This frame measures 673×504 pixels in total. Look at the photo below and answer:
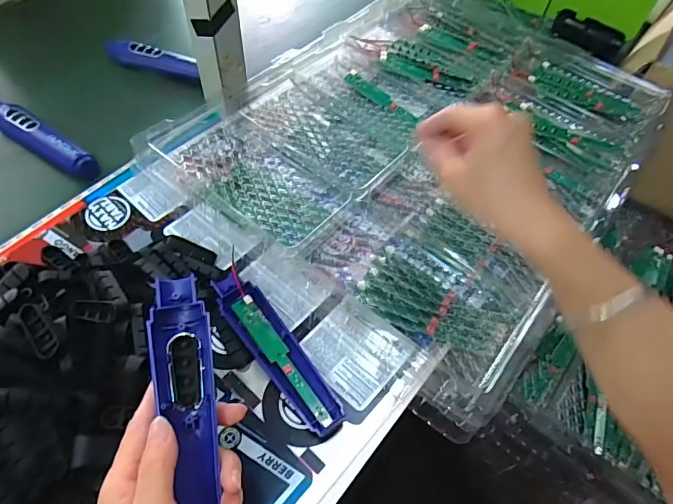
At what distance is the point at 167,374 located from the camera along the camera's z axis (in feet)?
0.959

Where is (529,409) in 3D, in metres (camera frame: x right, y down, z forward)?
(0.235, 0.192, 0.518)

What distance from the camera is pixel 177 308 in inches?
12.18

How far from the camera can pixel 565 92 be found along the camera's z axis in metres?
0.604

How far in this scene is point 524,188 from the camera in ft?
0.975

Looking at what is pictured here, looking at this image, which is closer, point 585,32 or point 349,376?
point 349,376

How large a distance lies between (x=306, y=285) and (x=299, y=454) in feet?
0.502

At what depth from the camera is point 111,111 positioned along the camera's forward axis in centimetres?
63.3

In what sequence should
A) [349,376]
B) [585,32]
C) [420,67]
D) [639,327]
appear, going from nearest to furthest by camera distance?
1. [639,327]
2. [349,376]
3. [420,67]
4. [585,32]

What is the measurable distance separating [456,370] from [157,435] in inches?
9.43

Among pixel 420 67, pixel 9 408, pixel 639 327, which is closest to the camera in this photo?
pixel 639 327

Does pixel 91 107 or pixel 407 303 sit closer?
pixel 407 303

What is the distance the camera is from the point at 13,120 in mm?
529

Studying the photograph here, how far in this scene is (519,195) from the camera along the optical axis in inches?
11.77

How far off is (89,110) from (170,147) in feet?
0.714

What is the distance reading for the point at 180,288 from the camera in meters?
0.309

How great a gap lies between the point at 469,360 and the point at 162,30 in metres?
0.740

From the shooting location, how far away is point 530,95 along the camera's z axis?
2.042 ft

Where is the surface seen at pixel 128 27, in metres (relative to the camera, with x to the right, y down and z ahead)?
(-0.358, -0.386, 0.769)

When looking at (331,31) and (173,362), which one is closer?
(173,362)

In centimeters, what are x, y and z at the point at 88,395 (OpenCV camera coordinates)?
(-18.5, 10.7, 32.4)

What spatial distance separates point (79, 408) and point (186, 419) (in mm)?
94

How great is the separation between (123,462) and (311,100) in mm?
467
